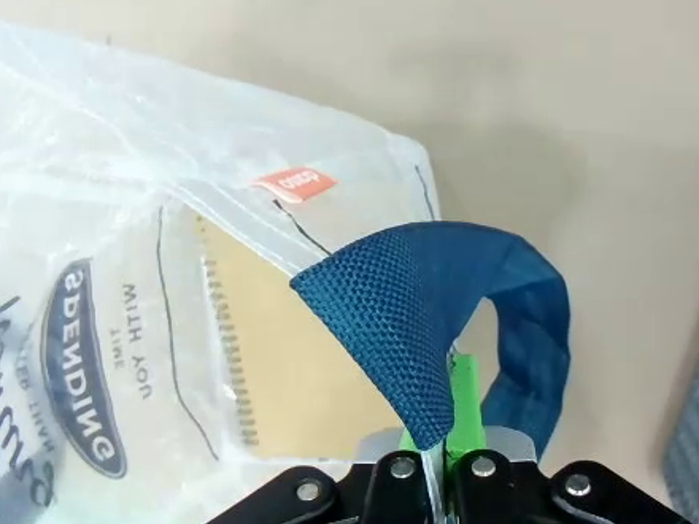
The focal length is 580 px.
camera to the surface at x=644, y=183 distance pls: 35.1 cm
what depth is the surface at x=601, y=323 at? 37.0 cm
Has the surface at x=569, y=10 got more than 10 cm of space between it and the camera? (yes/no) yes
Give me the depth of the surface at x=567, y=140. 36.4 cm
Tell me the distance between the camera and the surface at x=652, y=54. 33.9 cm
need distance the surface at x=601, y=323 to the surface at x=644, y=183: 10.0 cm
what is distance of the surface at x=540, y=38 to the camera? 36.1 cm
